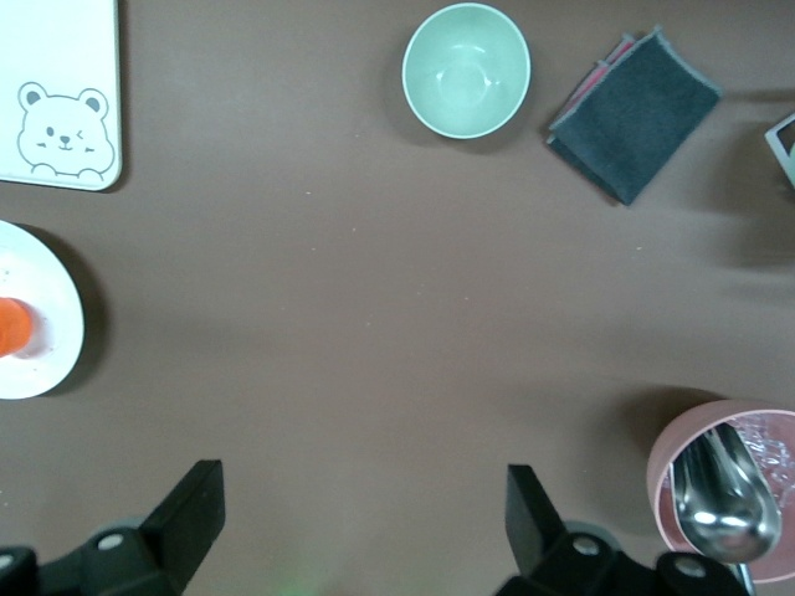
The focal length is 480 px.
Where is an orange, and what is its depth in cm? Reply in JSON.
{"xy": [10, 324], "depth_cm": 56.5}
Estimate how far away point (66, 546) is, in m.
0.673
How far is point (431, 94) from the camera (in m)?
0.497
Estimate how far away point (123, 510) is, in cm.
65.4
